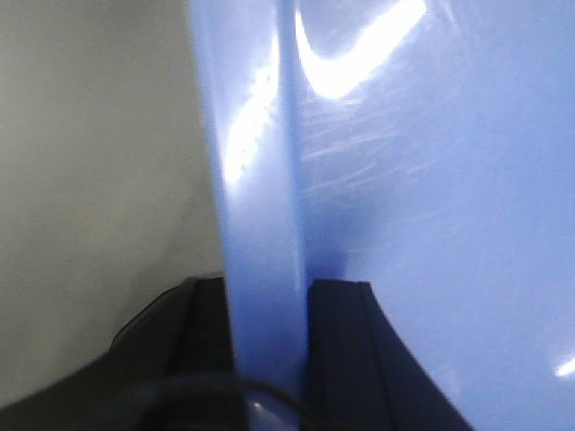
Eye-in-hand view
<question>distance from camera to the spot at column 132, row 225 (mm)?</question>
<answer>It's 1006 mm away.</answer>
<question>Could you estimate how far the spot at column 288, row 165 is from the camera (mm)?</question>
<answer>Depth: 94 mm.</answer>
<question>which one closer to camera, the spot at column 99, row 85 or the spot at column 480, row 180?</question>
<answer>The spot at column 480, row 180 is closer to the camera.</answer>
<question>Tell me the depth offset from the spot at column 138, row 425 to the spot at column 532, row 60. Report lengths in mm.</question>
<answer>It's 61 mm deeper.</answer>
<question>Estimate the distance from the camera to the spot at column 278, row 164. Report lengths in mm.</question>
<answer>Roughly 91 mm.</answer>
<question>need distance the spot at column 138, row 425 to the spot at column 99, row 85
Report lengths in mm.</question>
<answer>Around 976 mm.</answer>
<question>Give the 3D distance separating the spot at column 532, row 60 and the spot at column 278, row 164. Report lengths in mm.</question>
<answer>~72 mm</answer>
